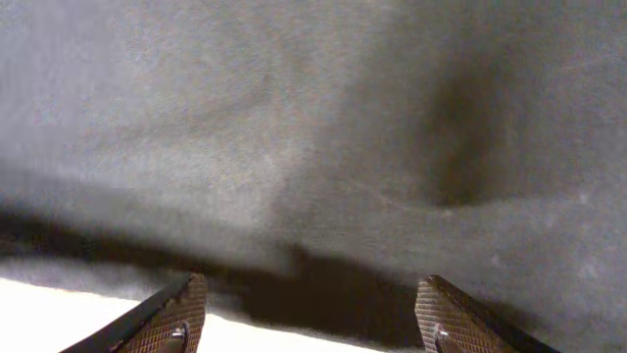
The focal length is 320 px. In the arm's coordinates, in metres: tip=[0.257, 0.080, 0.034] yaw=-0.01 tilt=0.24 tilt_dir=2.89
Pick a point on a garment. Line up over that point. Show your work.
Garment: pixel (320, 150)
Spot straight below the gripper: (334, 222)
Gap right in the image ≈ -0.006 m
Gap up in the image ≈ 0.031 m
Image right, in the arm's axes = (cos(yaw), sin(yaw)) = (cos(-0.01), sin(-0.01)) = (1.000, -0.010)
Image up, in the arm's axes = (-sin(yaw), cos(yaw)) = (0.010, 1.000)
Move = gap right × image right + gap up × image up = -0.006 × (1.000, -0.010) + 0.031 × (0.010, 1.000) = (-0.006, 0.031) m
Target = tip + move = (0.257, 0.080) + (-0.006, 0.031) = (0.251, 0.111) m
Length of the move = √((-0.006)² + 0.031²) = 0.032 m
Lined up to begin with (within 0.02 m)? 0.032 ≥ 0.02, so no
